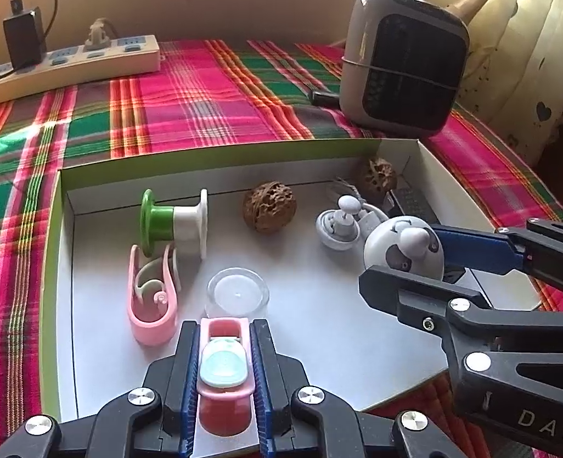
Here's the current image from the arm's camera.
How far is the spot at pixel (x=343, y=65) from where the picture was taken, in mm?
273 millimeters

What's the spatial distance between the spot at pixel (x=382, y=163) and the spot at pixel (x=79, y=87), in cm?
30.3 centimeters

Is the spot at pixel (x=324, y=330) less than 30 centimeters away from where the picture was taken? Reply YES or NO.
YES

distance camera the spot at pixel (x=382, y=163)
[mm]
213 millimeters

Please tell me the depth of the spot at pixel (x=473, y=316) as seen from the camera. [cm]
9.3 centimeters

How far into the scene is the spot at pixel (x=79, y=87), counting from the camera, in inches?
11.3 inches

